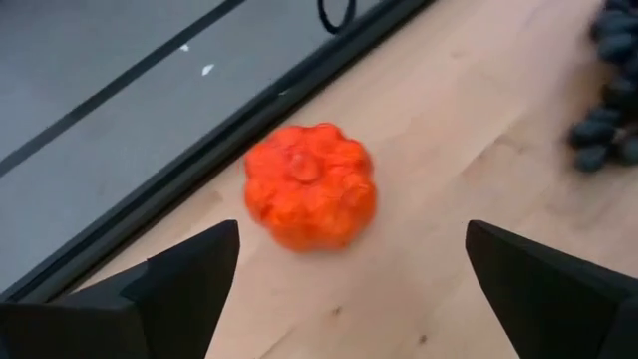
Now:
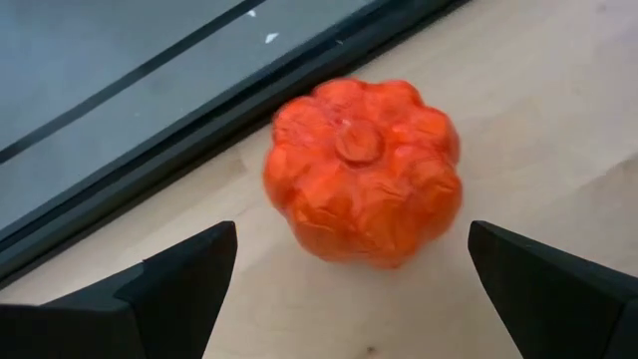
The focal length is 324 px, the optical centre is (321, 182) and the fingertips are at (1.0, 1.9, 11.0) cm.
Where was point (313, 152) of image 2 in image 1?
[277, 179]
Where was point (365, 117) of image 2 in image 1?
[307, 151]
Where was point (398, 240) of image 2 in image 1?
[340, 227]
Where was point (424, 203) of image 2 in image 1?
[352, 201]
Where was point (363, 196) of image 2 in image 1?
[314, 203]
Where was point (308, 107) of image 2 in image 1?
[268, 149]
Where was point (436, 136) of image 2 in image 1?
[354, 157]
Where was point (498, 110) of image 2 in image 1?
[399, 130]
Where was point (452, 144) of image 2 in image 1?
[365, 160]
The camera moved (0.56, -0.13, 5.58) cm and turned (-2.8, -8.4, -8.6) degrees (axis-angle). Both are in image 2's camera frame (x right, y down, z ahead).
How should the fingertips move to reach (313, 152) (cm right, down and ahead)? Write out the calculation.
Match in image 1: (277, 179)
Lens distortion: small
With the camera's turn undone = (277, 179) rotated by (2.8, 8.4, 8.6) degrees = (327, 160)
Shift in x = 327 - 313 = 14 px
Pixels from centre = 327 - 321 = 6 px
Depth = (focal length · move right - pixels from centre · move ahead) / shift = (324 · 0.56 - 6 · 5.58) / 14 = (181.44 - 33.48) / 14 = 147.96 / 14 = 10.6 cm
Right of the camera = (x - centre x) · depth / focal length = (313 - 321) · 10.6 / 324 = -0.3 cm
Down from the camera = (y - centre y) · depth / focal length = (152 - 182) · 10.6 / 324 = -1.0 cm
Offset = (right, down, depth) - fingertips = (-0.3, -1.0, 10.6) - (1.0, 1.9, 11.0) = (-1.3, -2.9, -0.4) cm
If I closed now, would that point be between the fingertips? no
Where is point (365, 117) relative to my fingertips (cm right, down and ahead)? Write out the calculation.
Match in image 1: (307, 151)
Lens distortion: small
With the camera's turn undone = (307, 151) rotated by (2.8, 8.4, 8.6) degrees = (361, 137)
Shift in y = 137 - 117 = 20 px
Pixels from centre = 137 - 182 = -45 px
Depth = (focal length · move down - pixels from centre · move ahead) / shift = (324 · (-0.13) - (-45) · 5.58) / 20 = (-42.12 - (-251.1)) / 20 = 208.98 / 20 = 10.4 cm
Right of the camera = (x - centre x) · depth / focal length = (365 - 321) · 10.4 / 324 = 1.4 cm
Down from the camera = (y - centre y) · depth / focal length = (117 - 182) · 10.4 / 324 = -2.1 cm
Offset = (right, down, depth) - fingertips = (1.4, -2.1, 10.4) - (1.0, 1.9, 11.0) = (0.4, -4.0, -0.6) cm
If I closed now, would that point be between the fingertips? no
